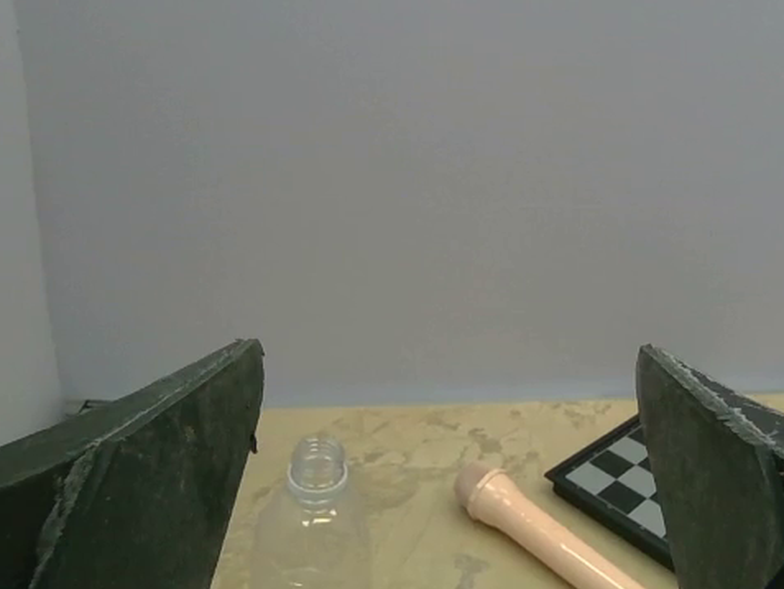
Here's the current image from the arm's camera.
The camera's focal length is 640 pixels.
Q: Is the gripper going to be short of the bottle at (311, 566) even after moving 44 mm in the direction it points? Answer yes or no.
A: No
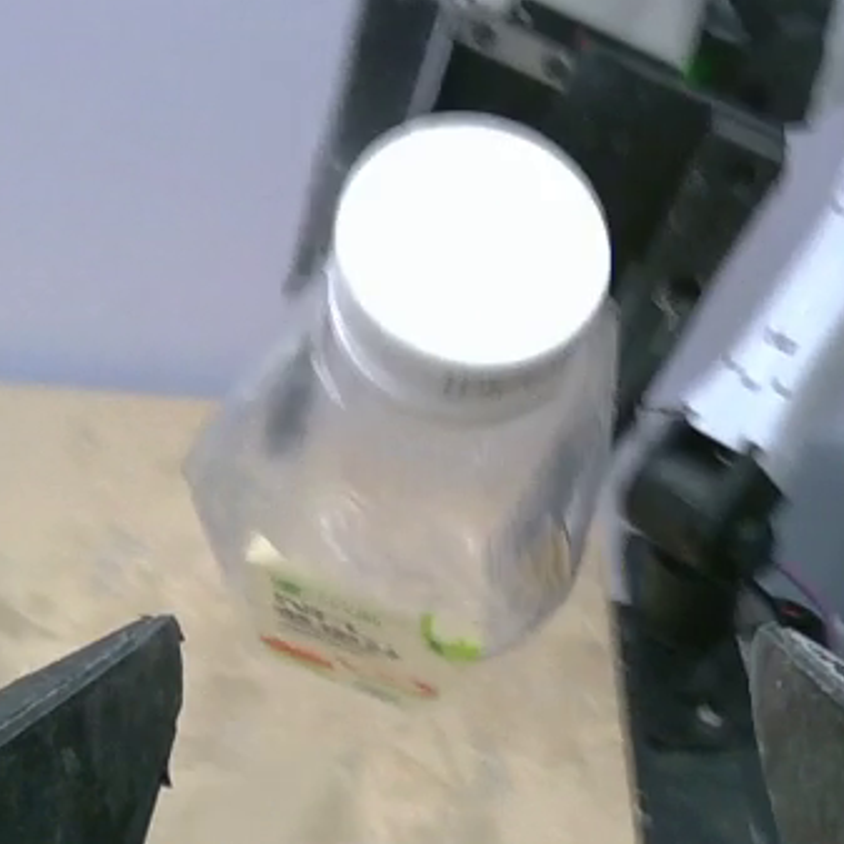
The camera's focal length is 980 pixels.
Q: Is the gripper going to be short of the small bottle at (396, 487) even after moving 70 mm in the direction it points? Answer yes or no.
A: No
